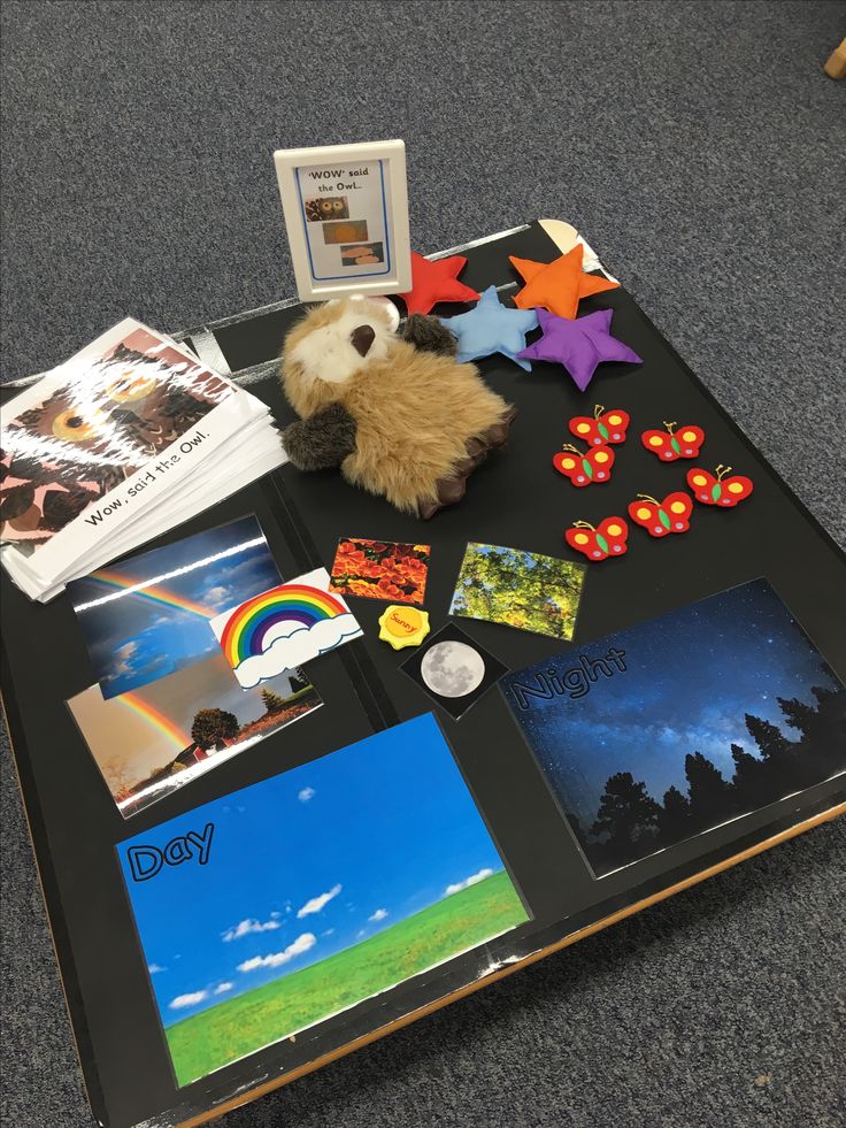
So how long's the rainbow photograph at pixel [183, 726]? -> 197 mm
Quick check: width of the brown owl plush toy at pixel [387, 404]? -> 210 mm
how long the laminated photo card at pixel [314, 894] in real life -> 292 mm
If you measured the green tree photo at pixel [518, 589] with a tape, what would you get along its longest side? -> 110 mm
